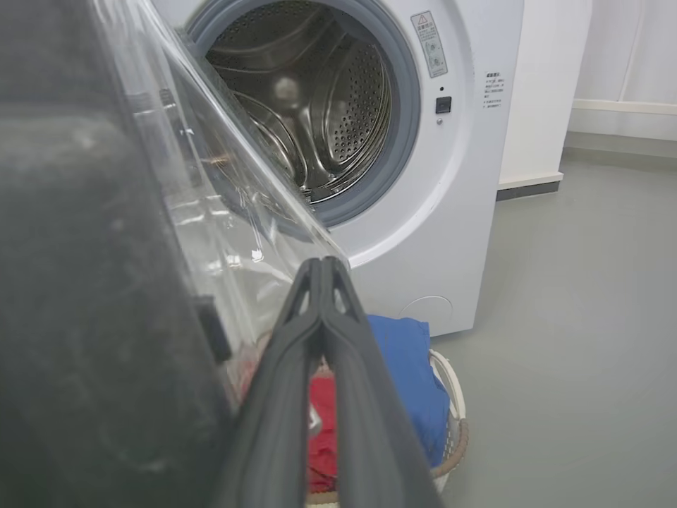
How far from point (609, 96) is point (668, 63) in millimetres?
245

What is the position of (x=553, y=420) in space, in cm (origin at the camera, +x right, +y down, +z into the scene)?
(36.5, 28.4, 58.0)

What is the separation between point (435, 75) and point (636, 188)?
1.291 m

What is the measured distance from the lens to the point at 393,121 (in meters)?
0.507

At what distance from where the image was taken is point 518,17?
42.5 cm

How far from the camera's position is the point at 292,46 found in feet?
2.374

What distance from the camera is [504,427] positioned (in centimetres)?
58.2

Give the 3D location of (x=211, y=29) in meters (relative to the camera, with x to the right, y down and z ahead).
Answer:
(-0.153, -0.270, 0.398)

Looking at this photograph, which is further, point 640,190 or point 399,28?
point 640,190

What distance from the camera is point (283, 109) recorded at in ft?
2.638

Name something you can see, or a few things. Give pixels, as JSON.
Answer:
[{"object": "glass bowl", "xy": [221, 212]}]

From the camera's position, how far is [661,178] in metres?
1.324

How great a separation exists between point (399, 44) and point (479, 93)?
0.430 ft

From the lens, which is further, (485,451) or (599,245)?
(599,245)

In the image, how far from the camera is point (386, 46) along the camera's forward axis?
438 millimetres

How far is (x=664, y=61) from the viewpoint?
1.396 m

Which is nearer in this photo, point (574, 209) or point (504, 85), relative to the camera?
point (504, 85)

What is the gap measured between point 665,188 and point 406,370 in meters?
1.424
